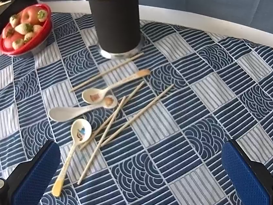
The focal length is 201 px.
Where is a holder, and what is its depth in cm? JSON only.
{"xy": [115, 17], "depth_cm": 39.1}
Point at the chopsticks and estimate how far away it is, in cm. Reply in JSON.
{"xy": [110, 122], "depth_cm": 36.6}
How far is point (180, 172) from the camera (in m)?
0.312
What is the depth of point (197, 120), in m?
0.366
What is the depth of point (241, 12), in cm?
47.4
